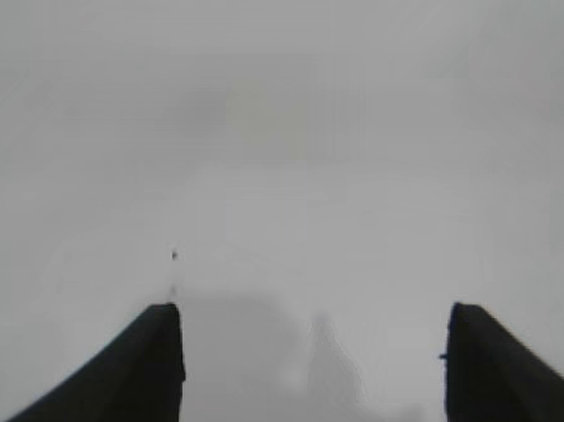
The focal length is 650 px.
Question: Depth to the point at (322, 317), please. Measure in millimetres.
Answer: Looks like 348 mm.

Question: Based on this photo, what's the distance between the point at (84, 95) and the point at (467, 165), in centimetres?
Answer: Around 22.7 cm, point to point.

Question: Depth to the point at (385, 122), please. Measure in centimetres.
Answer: 37.4 cm.

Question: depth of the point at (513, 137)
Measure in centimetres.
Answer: Around 36.4 cm.

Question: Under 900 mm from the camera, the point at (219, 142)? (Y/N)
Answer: Y

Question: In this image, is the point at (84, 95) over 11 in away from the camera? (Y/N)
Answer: Y

